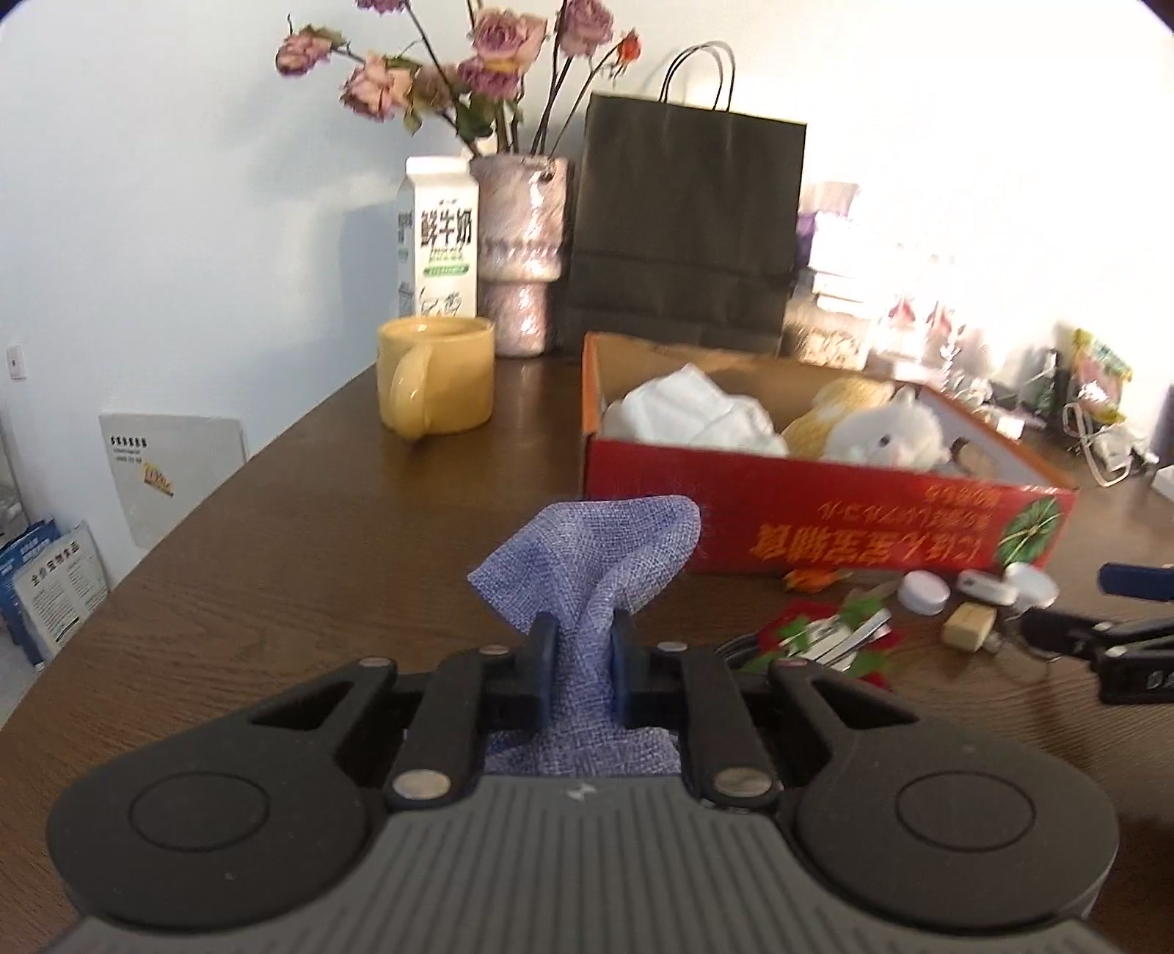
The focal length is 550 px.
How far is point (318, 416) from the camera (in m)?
0.43
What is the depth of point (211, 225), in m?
0.65
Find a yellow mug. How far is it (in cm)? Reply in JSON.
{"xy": [434, 386], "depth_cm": 38.8}
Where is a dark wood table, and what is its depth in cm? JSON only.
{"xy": [293, 557], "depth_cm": 26.1}
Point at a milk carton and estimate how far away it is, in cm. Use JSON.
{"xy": [439, 243], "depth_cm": 52.1}
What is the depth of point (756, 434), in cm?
30.5
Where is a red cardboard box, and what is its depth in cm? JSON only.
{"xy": [829, 514], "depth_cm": 25.5}
